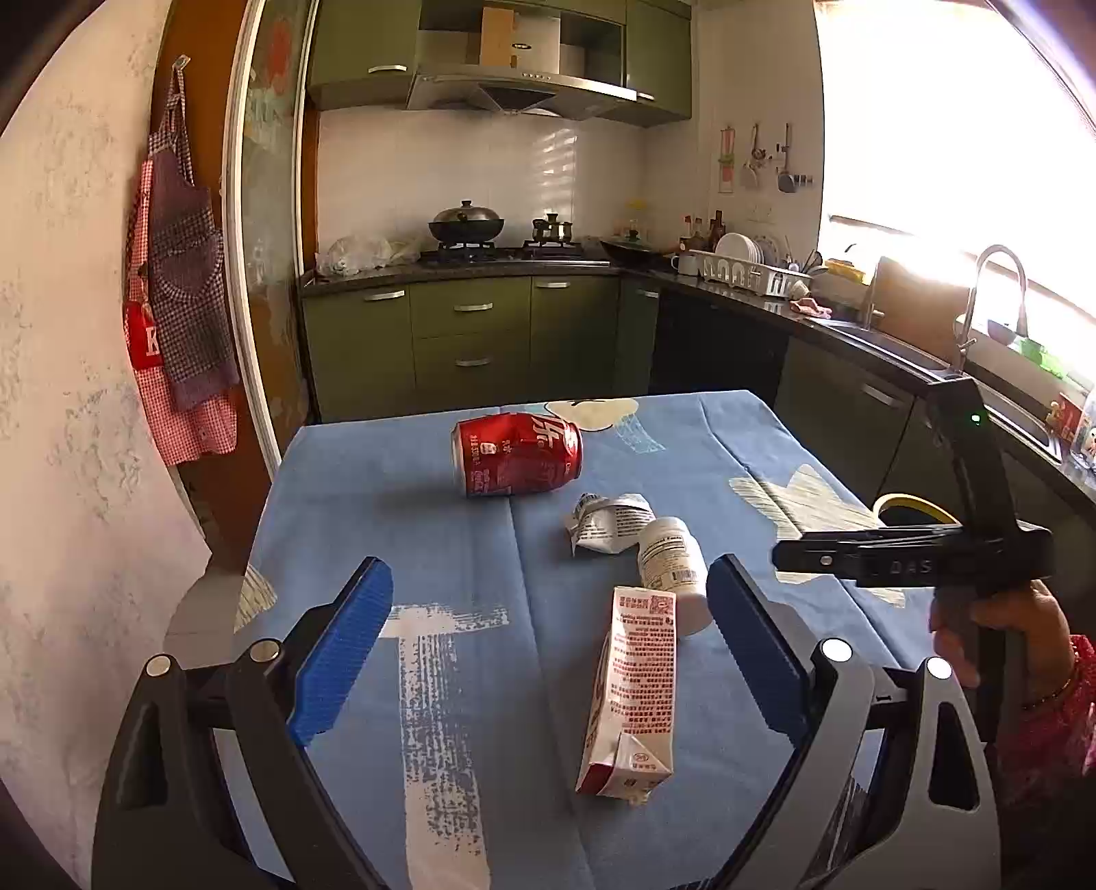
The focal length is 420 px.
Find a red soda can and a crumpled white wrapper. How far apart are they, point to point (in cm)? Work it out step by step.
Red soda can: at (518, 454), depth ≈ 35.3 cm
Crumpled white wrapper: at (603, 524), depth ≈ 32.6 cm
Difference across the image ≈ 8.7 cm
Depth difference = 35.3 − 32.6 = 2.7 cm
Total distance = √(difference across the image² + depth difference²) = √(8.7² + 2.7²) = 9.1 cm
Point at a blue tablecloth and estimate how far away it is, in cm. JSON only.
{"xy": [446, 535], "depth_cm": 33.8}
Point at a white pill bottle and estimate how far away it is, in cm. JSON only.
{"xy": [675, 571], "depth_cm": 25.0}
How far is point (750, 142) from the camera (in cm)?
133.1
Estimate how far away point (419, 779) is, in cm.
16.5
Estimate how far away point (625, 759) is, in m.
0.141
